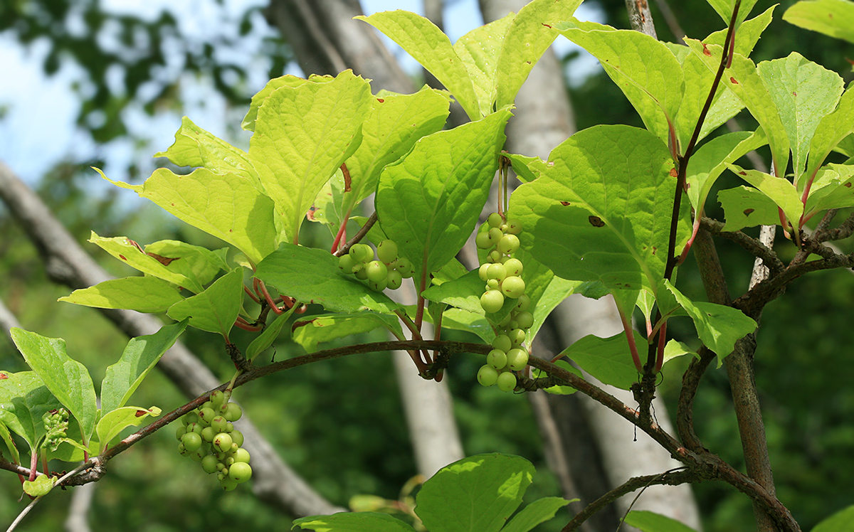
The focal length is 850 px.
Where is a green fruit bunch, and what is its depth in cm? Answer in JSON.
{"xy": [495, 298], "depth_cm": 27.5}
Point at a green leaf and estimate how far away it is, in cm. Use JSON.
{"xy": [439, 192], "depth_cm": 29.8}
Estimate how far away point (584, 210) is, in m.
0.286
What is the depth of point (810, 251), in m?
0.306
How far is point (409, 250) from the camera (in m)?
0.309
